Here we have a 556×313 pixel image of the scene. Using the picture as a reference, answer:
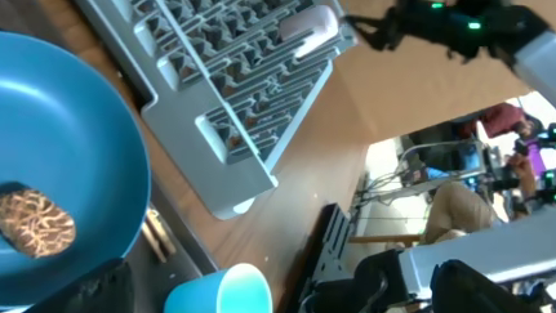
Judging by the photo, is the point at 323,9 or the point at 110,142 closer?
the point at 110,142

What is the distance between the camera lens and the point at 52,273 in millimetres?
326

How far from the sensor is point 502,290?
75 mm

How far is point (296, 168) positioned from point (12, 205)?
45.0cm

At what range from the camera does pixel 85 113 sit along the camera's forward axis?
1.238ft

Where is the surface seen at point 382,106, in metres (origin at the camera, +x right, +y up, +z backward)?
(0.252, 0.122, -0.999)

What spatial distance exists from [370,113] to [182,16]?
1.995 ft

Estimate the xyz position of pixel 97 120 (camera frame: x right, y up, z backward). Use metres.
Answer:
(-0.163, 0.033, -0.381)

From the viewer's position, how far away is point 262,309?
0.421 m

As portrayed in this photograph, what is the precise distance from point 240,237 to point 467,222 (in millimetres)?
1681

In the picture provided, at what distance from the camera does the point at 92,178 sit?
0.384 meters

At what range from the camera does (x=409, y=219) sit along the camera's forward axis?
2850 mm

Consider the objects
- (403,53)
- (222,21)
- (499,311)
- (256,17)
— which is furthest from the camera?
(403,53)

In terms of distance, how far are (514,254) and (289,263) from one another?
29.2cm

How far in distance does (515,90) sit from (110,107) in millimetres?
825

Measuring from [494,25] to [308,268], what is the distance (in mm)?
419

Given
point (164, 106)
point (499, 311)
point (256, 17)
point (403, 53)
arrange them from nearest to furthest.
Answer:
1. point (499, 311)
2. point (164, 106)
3. point (256, 17)
4. point (403, 53)

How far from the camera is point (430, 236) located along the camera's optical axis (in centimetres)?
204.0

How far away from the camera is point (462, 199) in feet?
6.570

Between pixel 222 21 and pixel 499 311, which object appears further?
pixel 222 21

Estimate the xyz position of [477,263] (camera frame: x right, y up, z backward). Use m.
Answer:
(0.224, -0.120, -0.469)

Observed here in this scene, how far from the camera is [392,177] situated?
2.951m

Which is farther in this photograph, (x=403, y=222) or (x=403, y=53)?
(x=403, y=222)
